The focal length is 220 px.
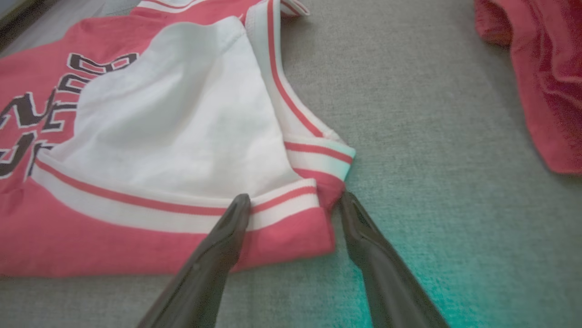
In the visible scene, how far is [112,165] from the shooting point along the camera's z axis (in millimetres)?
114

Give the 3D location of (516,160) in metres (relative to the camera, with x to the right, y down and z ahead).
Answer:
(0.100, -0.010, 0.096)

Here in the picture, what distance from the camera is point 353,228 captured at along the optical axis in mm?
84

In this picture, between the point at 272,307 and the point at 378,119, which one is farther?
the point at 378,119

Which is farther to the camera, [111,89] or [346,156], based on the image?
[111,89]

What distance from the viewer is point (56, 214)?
107 millimetres

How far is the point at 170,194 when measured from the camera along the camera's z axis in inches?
4.17

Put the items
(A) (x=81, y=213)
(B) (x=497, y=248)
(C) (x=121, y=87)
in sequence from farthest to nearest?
(C) (x=121, y=87), (A) (x=81, y=213), (B) (x=497, y=248)

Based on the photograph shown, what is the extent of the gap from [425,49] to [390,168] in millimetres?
90

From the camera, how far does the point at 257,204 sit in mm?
100

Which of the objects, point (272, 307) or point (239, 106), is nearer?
point (272, 307)

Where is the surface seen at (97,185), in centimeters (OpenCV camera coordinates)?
(-9.7, 0.1, 11.0)

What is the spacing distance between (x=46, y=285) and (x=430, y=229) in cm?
18.6

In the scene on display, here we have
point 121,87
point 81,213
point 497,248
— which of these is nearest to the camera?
point 497,248

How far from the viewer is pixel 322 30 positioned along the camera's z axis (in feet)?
0.526

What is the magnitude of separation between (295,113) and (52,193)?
0.447 feet

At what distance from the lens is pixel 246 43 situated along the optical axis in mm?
130

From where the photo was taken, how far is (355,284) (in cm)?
8.7

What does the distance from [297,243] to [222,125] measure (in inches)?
2.76

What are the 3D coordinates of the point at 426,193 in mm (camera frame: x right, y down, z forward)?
(59, 5, 96)

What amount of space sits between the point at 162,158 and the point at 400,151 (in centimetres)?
11.8

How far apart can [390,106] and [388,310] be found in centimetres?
9.8

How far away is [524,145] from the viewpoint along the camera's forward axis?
98 mm
